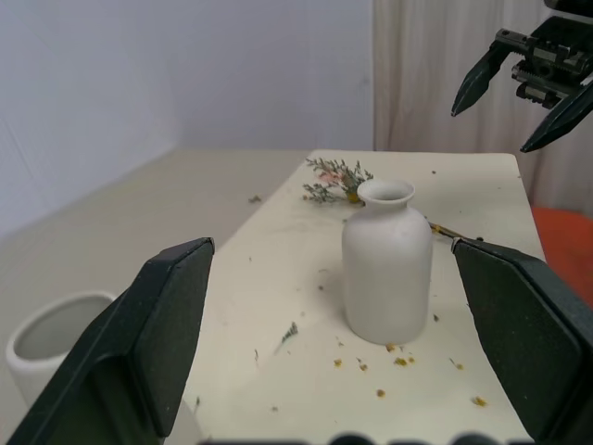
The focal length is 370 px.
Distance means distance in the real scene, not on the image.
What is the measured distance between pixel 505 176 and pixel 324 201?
313 millimetres

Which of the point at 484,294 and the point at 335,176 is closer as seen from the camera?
the point at 484,294

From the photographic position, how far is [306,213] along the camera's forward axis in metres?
0.558

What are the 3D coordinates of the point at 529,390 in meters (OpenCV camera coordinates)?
(0.046, 0.033, 0.072)

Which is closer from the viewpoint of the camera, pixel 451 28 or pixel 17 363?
pixel 17 363

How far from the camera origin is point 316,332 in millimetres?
344

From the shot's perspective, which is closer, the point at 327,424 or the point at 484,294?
the point at 484,294

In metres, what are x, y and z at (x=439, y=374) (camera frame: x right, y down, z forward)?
(0.115, 0.119, 0.290)

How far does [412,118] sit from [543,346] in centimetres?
126.4

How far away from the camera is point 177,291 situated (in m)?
0.075

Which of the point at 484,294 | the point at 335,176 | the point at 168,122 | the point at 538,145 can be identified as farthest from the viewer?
the point at 168,122

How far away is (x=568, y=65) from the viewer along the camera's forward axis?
245mm

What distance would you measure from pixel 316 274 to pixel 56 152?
1.814 ft

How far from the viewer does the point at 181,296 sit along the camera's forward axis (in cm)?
7.7

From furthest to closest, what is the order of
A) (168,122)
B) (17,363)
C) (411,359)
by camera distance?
(168,122)
(411,359)
(17,363)

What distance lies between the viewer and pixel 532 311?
2.75 inches

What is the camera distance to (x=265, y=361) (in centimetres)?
32.0

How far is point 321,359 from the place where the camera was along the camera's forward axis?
0.316 metres

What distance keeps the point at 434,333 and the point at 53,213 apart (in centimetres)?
66.0

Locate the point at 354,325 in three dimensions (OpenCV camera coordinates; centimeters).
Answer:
(5.2, 9.1, 33.1)

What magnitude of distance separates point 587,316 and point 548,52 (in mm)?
264

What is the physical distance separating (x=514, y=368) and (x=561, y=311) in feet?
0.063

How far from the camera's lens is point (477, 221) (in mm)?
491
